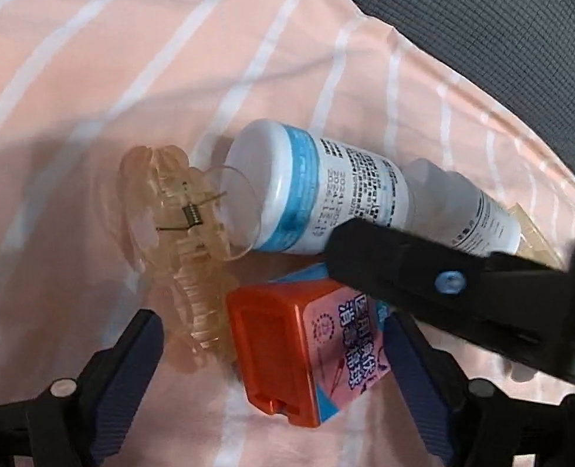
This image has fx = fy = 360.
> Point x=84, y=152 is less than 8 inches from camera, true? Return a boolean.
True
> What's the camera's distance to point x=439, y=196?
Around 168 millimeters
